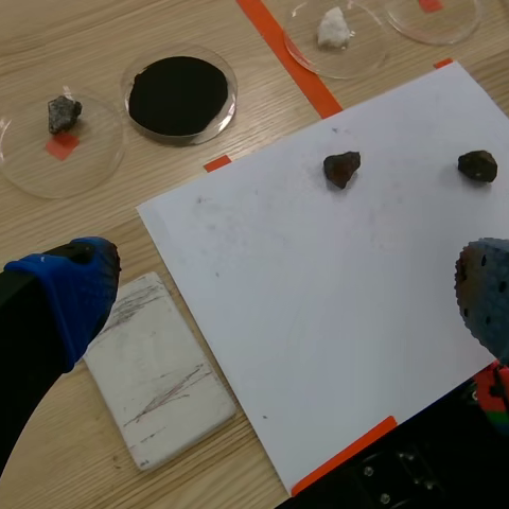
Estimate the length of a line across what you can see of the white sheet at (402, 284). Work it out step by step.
Actual size ≈ 21.4 cm
Opposite edges: (316, 123), (457, 384)
Apparent size = √((457 - 316)² + (384 - 123)²) = 297 px
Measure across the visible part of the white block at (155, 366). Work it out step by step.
Actual size ≈ 6.2 cm
Opposite edges: (103, 398), (197, 342)
Apparent size = √((197 - 103)² + (398 - 342)²) = 109 px
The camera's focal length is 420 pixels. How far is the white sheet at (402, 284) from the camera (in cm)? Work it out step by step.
Depth = focal length · actual size / apparent size = 420 · 21.4 / 297 = 30.3 cm
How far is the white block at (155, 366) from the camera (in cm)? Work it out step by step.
Depth = focal length · actual size / apparent size = 420 · 6.2 / 109 = 23.9 cm
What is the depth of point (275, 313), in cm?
27.4
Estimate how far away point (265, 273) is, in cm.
28.3
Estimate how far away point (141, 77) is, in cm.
33.2
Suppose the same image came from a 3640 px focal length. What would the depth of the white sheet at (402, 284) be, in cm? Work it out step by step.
Depth = focal length · actual size / apparent size = 3640 · 21.4 / 297 = 262.3 cm
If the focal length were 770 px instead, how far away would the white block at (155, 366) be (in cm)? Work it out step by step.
Depth = focal length · actual size / apparent size = 770 · 6.2 / 109 = 43.8 cm
